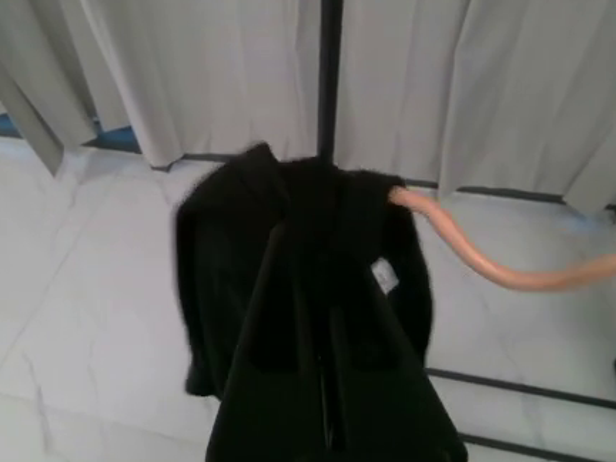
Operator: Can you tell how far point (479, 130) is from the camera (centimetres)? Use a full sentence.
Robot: Measured from the camera, point (479, 130) is 138.6cm away.
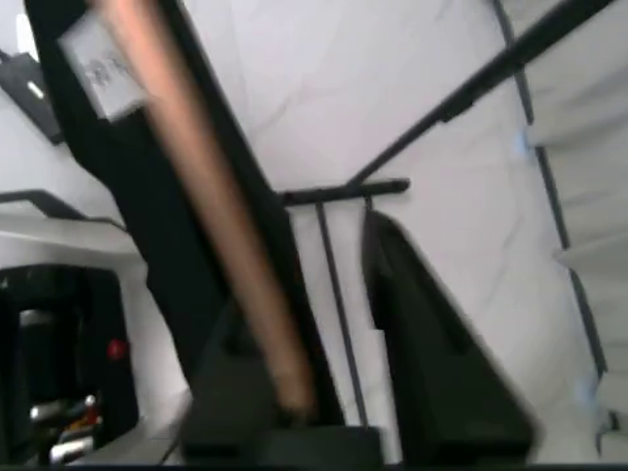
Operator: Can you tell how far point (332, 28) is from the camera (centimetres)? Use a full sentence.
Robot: Measured from the camera, point (332, 28) is 125.7cm away.
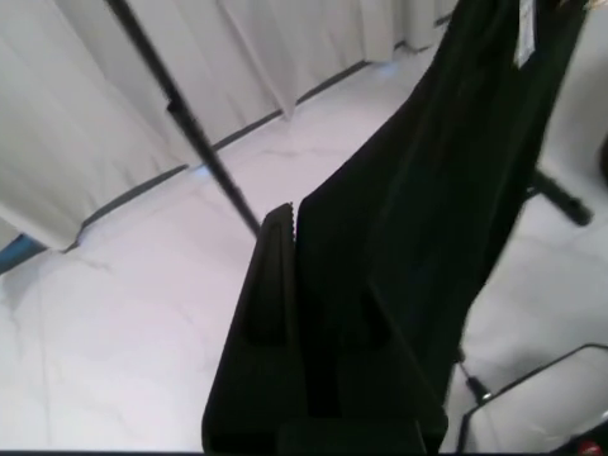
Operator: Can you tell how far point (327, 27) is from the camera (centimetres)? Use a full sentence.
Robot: Measured from the camera, point (327, 27) is 145.3cm away.
